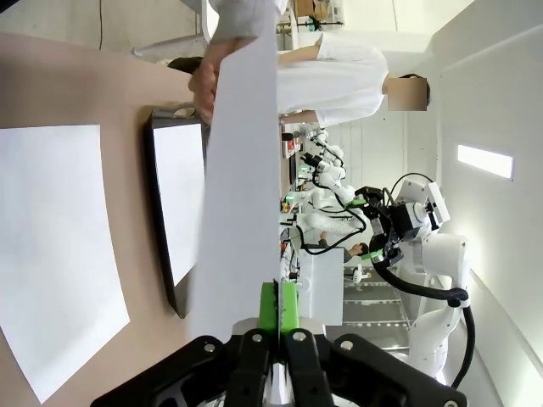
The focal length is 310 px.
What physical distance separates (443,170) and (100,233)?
3873mm

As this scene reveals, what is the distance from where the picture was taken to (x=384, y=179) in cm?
488.9

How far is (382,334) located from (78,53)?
5026 mm

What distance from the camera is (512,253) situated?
1885 millimetres

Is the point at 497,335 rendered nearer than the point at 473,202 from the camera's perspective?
Yes

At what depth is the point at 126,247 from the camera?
0.43 metres

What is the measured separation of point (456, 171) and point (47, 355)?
364.5cm

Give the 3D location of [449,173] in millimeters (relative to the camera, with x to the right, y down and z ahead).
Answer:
(2136, -386, 3188)

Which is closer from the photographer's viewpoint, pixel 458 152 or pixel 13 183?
pixel 13 183

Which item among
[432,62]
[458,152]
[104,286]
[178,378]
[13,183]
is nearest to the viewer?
[178,378]

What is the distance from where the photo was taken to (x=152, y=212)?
0.50 metres

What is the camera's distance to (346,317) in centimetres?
482.9

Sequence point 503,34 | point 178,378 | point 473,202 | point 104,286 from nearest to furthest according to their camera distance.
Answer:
point 178,378 < point 104,286 < point 503,34 < point 473,202

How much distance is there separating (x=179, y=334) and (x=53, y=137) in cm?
46.4

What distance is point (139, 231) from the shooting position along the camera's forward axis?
46.2 cm

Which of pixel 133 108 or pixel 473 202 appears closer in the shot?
pixel 133 108

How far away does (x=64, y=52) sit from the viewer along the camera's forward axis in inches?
10.77

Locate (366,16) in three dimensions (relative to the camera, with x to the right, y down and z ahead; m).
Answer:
(1.457, -2.854, 3.831)

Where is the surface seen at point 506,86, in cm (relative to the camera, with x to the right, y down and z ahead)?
(193.0, -97.4, 180.4)

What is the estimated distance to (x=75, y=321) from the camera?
0.31 meters

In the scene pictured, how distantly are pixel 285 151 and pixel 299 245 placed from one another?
0.84 meters

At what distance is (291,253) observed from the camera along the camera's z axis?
2.56 meters

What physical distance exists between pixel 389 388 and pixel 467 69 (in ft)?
11.17
